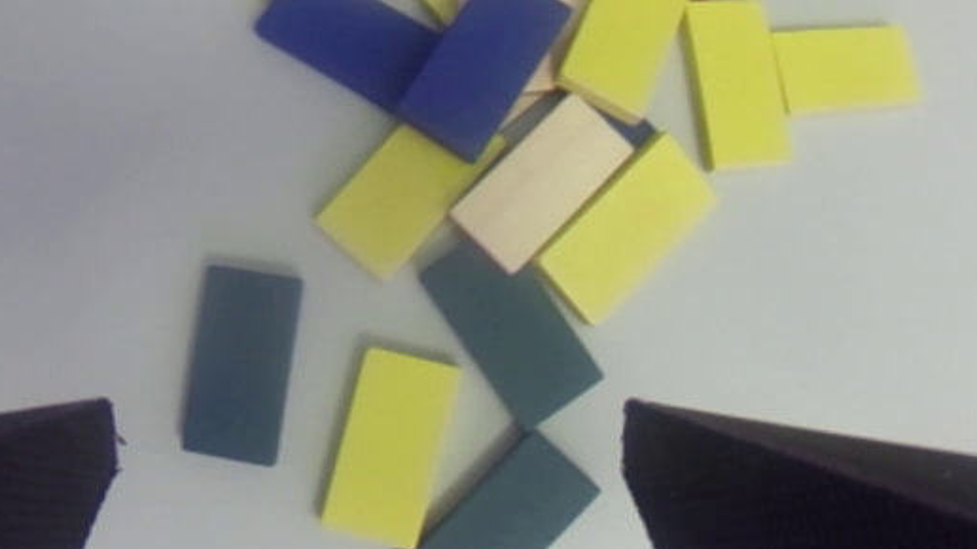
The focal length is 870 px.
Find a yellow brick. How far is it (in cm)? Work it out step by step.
Location: (389, 447)
Endpoints: (342, 436), (437, 460)
Apparent span = sqrt((437 - 342)^2 + (460 - 436)^2) = 98 px
True span: about 2.1 cm
Depth = focal length * true span / apparent span = 870 * 2.1 / 98 = 18.6 cm
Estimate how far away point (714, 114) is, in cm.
19.2
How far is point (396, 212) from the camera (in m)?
0.19
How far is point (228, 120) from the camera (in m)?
0.20
